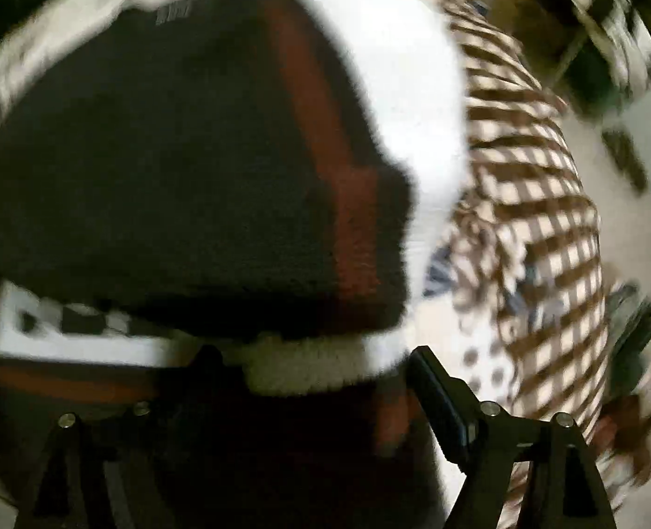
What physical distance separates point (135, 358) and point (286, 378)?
2.08 inches

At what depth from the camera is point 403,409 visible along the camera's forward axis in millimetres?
96

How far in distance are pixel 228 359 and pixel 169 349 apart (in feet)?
0.071

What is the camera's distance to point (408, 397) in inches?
3.93

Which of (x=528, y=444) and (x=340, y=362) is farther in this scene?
(x=340, y=362)

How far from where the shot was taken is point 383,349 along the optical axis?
0.098 metres

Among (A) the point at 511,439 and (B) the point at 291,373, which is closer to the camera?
(A) the point at 511,439

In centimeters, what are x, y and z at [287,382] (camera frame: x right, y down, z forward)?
(-1.3, 4.0, 9.2)

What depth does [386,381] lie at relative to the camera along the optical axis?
9.7 centimetres

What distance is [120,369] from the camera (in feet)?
0.249

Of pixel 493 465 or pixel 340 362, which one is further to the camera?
pixel 340 362

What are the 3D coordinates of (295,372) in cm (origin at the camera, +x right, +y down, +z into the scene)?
(-1.0, 3.6, 9.2)

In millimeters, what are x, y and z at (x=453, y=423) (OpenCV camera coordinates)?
(38, 46, 70)

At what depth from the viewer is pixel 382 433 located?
8.9cm

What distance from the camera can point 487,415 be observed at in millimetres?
67

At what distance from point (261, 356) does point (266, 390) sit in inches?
0.47

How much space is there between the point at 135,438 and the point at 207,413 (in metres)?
0.026

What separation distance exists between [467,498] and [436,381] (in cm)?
4.8

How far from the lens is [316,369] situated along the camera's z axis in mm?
93

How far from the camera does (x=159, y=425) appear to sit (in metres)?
0.064

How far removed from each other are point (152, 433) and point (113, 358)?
32 millimetres
